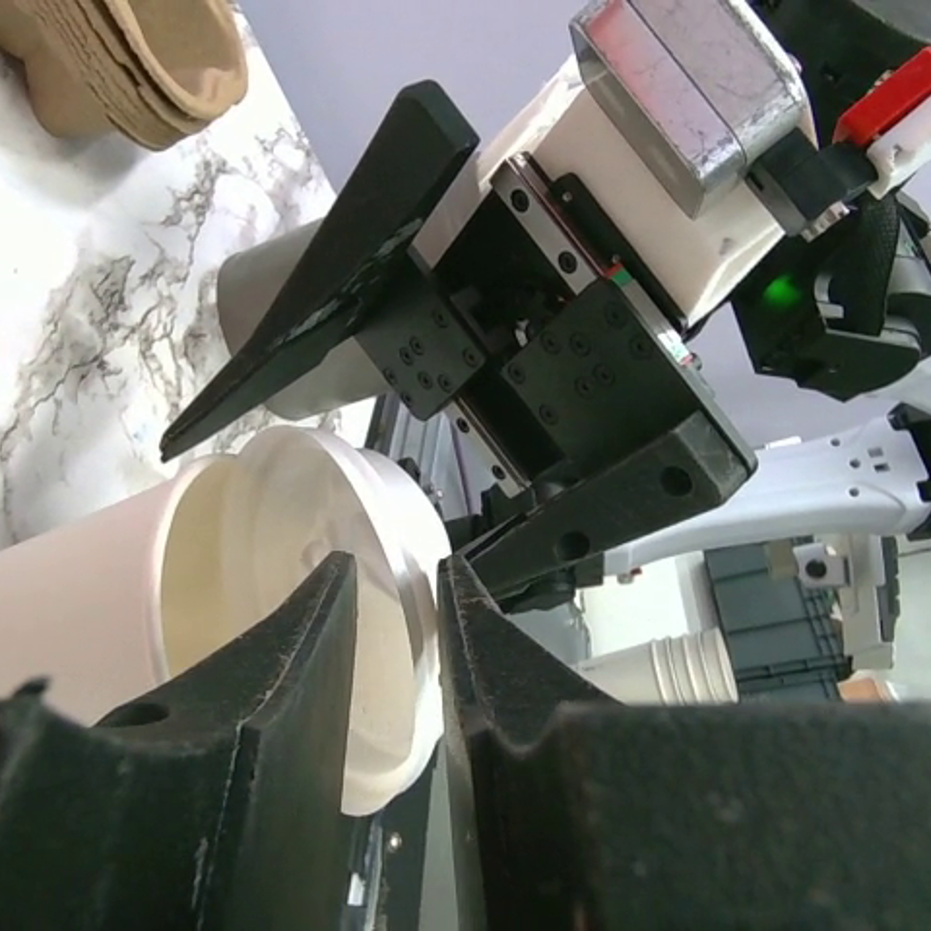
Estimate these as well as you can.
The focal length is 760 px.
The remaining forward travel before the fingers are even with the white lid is 25 mm.
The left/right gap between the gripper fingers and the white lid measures 19 mm left.
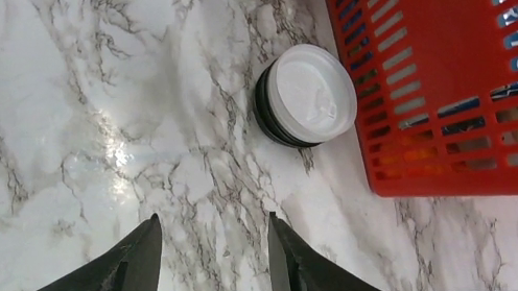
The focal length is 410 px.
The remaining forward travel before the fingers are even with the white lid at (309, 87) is 232 mm.
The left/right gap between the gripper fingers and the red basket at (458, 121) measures 181 mm right.
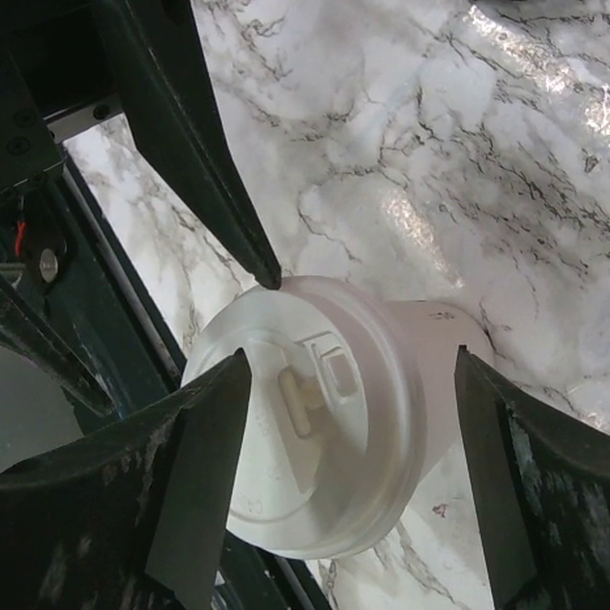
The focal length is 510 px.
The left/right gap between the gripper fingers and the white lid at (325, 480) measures 7 mm left.
